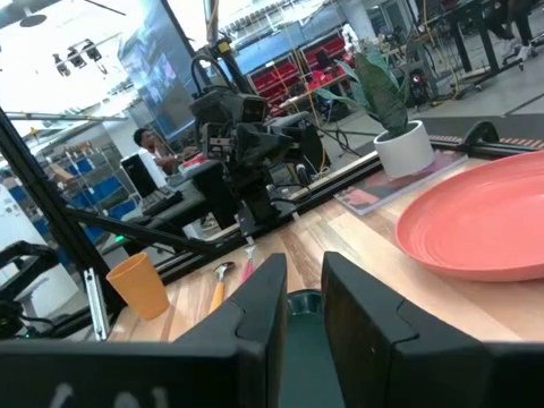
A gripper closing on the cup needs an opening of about 6.5 cm.
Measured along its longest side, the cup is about 11.2 cm.
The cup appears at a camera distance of 60.5 cm.
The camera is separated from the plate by 40.4 cm.
